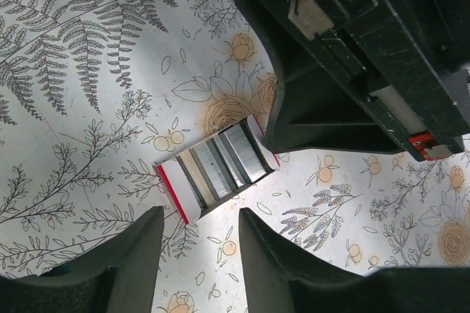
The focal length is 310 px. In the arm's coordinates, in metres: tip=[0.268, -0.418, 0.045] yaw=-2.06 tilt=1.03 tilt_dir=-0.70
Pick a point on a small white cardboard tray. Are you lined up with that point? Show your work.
Small white cardboard tray: at (172, 182)
Where the gripper would land if it went straight down: (186, 212)
Offset right in the image ≈ -0.009 m
Offset up in the image ≈ 0.017 m
Image right, in the arm's axes = (cos(yaw), sin(yaw)) = (cos(-2.06), sin(-2.06)) = (-0.470, -0.883)
Image up, in the arm's axes = (-sin(yaw), cos(yaw)) = (0.883, -0.470)
Move = offset right * image right + offset up * image up = -0.009 * (-0.470, -0.883) + 0.017 * (0.883, -0.470) = (0.019, 0.000) m
New position = tip + move = (0.268, -0.418) + (0.019, 0.000) = (0.287, -0.418) m
Length of the move = sqrt(0.019^2 + 0.000^2) = 0.019 m
Lined up (within 0.02 m)? 0.019 < 0.02, so yes
